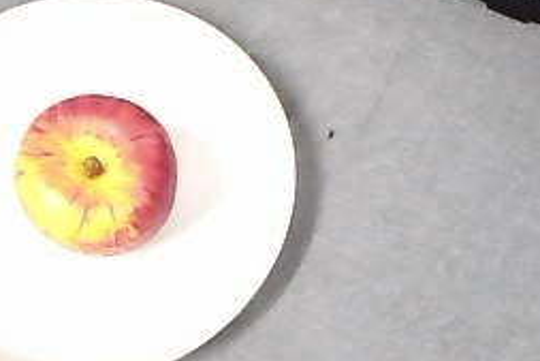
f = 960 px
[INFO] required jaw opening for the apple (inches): 2.6
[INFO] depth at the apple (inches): 16.3
